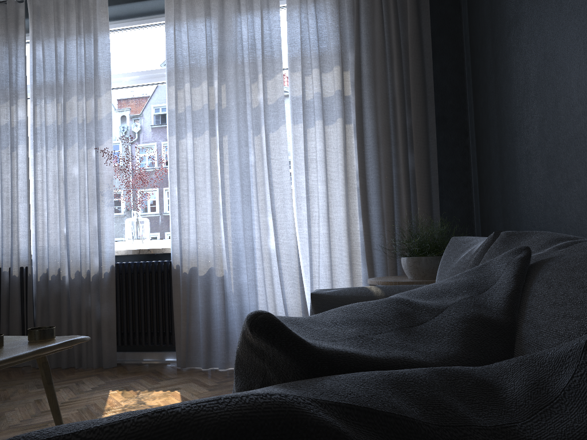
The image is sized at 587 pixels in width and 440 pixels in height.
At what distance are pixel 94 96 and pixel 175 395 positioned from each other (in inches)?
86.7

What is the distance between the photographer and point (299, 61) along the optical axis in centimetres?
342

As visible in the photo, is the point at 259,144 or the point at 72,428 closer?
the point at 72,428

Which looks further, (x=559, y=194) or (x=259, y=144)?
(x=259, y=144)

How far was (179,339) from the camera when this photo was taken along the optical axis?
11.5ft

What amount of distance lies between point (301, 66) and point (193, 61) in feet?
2.53

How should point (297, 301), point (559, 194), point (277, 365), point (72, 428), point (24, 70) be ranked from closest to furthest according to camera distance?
1. point (72, 428)
2. point (277, 365)
3. point (559, 194)
4. point (297, 301)
5. point (24, 70)

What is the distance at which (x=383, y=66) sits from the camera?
3.26 meters

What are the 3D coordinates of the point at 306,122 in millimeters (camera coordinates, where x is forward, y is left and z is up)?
(3350, -89, 694)

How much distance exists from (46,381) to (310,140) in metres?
2.32

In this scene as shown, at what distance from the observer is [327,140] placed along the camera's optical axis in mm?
3327

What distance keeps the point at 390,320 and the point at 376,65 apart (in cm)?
298

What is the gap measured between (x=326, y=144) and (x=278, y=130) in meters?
0.34

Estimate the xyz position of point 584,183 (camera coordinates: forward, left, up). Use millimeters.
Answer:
(1409, -808, 123)

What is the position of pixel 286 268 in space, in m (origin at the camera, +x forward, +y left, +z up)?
(3.31, 0.04, -0.26)

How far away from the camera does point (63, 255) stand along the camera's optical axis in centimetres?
367

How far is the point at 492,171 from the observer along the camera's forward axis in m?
2.68

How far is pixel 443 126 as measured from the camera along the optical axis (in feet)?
11.1

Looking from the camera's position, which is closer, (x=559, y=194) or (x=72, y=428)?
(x=72, y=428)

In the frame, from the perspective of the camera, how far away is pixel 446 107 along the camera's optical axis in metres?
3.39

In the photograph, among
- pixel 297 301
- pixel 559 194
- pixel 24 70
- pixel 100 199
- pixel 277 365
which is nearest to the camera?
pixel 277 365

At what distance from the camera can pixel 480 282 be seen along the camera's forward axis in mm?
723

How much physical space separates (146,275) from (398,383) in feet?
11.1
